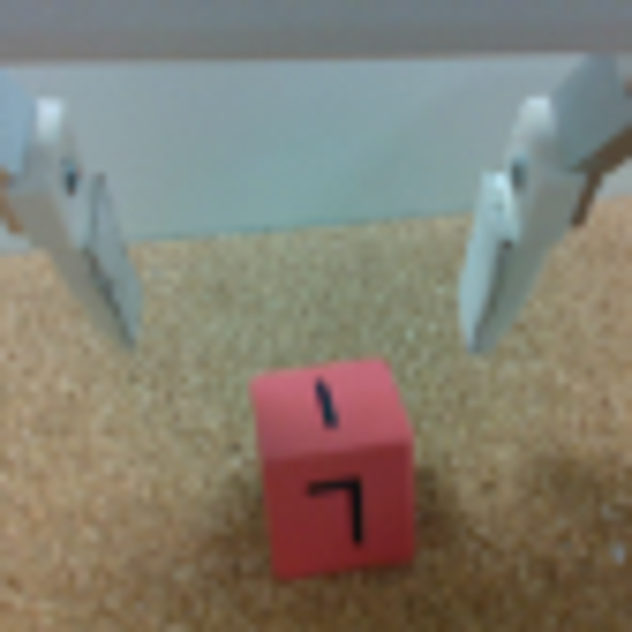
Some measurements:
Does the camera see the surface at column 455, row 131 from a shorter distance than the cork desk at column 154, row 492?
no
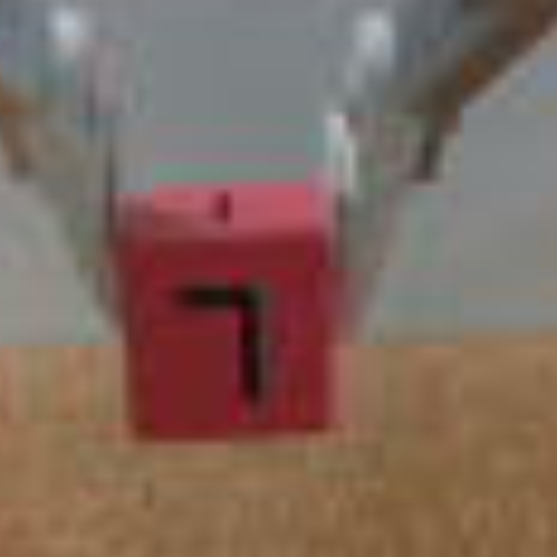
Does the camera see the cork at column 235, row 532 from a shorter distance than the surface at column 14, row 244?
yes
